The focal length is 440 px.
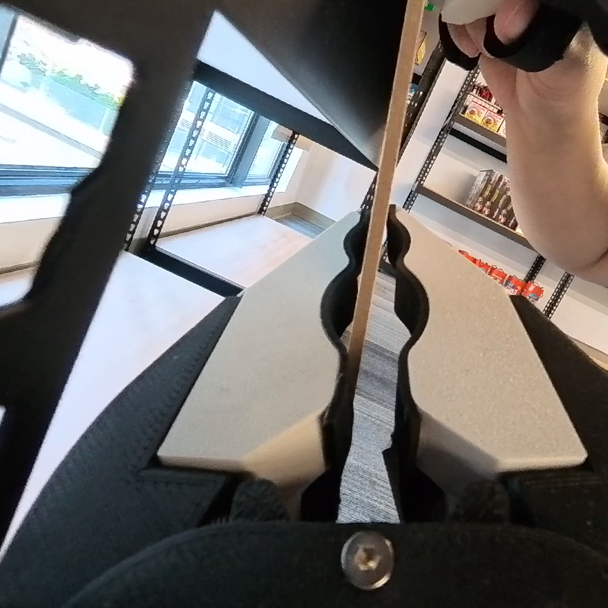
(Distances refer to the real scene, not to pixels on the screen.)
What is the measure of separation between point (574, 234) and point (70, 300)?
39.9 cm

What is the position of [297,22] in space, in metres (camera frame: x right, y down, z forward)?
(-0.001, -0.048, 0.070)

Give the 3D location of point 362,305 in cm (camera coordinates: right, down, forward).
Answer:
(1.5, -0.1, 10.2)

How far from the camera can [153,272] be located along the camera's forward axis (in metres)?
1.29

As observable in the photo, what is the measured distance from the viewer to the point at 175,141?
145.6 cm

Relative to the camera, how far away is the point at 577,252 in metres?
0.37

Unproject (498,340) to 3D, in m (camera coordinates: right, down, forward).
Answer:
(0.038, 0.006, 0.080)

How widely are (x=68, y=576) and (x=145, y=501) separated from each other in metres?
0.01

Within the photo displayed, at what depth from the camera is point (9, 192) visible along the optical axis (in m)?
1.05

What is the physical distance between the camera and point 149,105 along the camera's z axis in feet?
0.16

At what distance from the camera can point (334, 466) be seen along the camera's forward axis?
8.3cm

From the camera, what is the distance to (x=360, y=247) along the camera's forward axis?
0.12 m

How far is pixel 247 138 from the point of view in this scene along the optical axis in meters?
2.22

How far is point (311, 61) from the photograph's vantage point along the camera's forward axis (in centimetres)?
8.2
